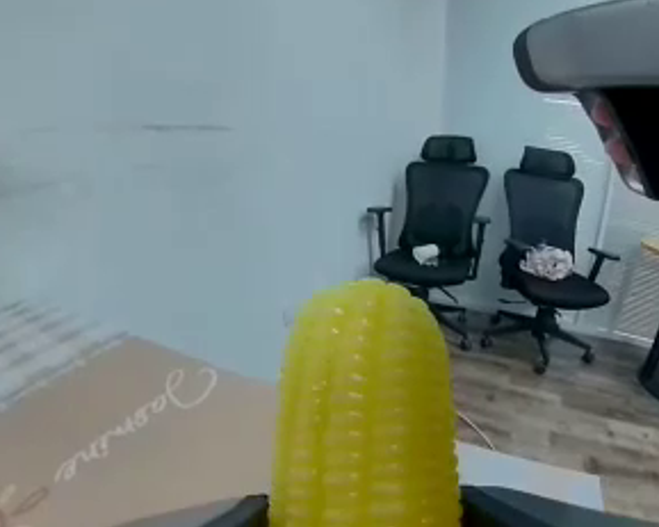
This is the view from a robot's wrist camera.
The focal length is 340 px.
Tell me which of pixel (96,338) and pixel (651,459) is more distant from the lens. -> pixel (651,459)
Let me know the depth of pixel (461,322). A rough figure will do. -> approximately 218 centimetres
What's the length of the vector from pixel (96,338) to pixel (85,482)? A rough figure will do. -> approximately 27 centimetres
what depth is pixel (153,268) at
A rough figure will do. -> approximately 89 centimetres
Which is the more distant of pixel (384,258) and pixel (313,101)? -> pixel (384,258)
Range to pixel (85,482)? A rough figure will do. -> approximately 20 centimetres
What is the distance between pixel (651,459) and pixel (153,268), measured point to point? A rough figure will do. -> approximately 202 centimetres
